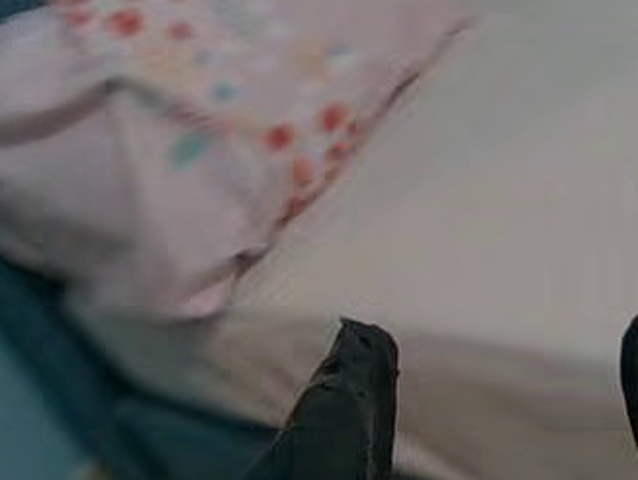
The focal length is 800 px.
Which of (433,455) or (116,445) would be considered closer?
(433,455)

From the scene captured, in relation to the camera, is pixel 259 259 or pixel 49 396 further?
pixel 49 396

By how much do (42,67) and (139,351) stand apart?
0.310 metres

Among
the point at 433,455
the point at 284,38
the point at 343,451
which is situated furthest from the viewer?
the point at 284,38

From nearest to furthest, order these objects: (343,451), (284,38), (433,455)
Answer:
(343,451)
(433,455)
(284,38)

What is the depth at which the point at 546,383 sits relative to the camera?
0.643 m

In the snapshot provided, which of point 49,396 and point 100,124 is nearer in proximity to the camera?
point 100,124

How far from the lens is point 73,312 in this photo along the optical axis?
0.929 meters

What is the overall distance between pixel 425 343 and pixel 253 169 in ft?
0.851

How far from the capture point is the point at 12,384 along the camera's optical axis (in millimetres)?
1036

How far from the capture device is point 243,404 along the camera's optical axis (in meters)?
0.857

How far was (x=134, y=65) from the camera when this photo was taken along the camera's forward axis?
0.809 m

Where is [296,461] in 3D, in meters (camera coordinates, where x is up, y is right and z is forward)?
(-0.021, -0.002, 0.075)

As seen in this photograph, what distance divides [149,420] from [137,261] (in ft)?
0.976

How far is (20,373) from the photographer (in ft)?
3.418

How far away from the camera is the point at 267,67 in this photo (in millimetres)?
892

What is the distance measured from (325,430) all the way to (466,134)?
2.825 feet

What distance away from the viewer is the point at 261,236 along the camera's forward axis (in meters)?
0.830

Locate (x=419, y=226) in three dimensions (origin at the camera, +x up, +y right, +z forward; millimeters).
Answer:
(14, 103, 807)

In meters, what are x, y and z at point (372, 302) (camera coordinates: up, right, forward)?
(-0.058, 0.051, 0.741)

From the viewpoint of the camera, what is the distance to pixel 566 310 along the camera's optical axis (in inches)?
26.16

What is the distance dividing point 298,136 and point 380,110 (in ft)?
0.468

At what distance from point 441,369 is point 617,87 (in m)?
0.438
